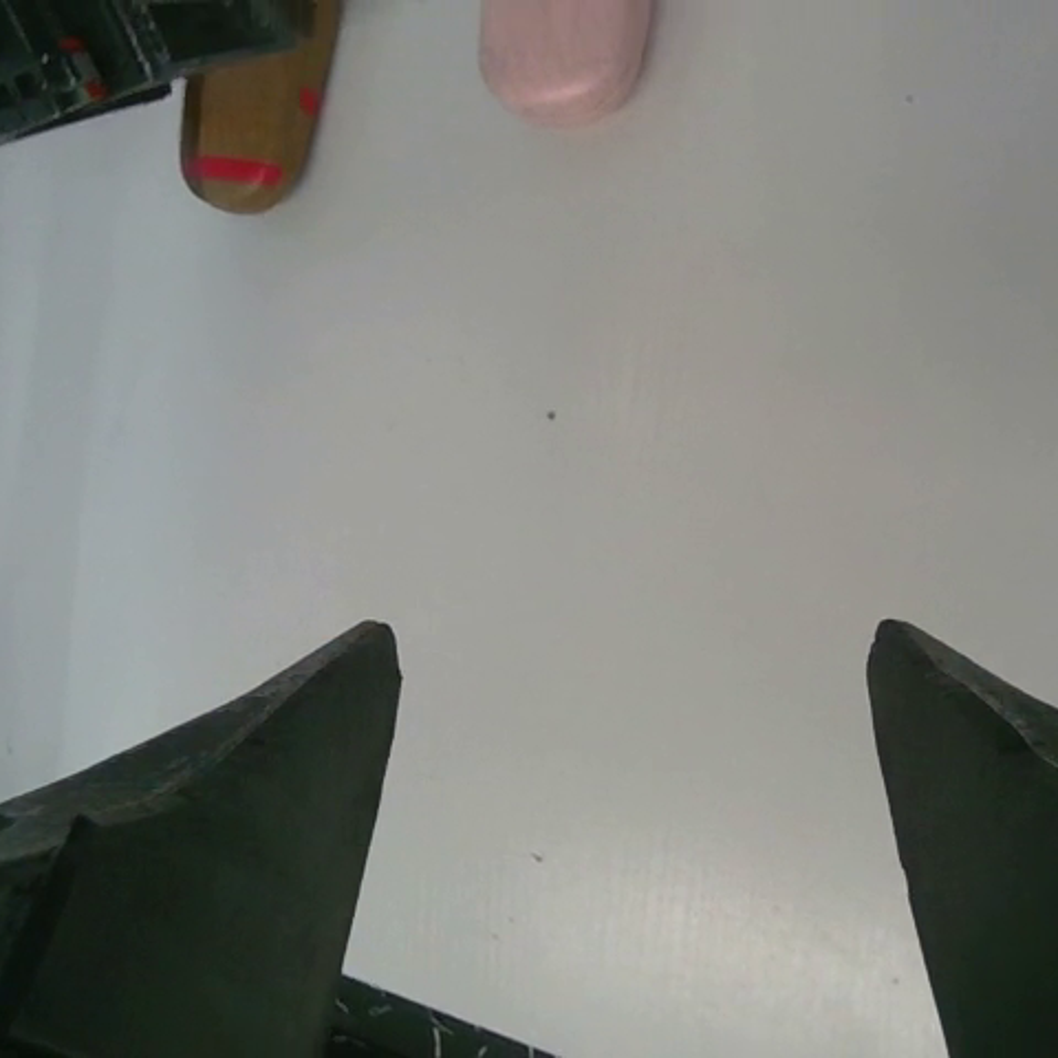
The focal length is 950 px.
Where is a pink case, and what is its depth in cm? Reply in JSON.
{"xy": [560, 45], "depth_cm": 32.9}
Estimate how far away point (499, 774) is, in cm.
36.0
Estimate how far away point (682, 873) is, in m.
0.322
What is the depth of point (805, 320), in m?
0.314
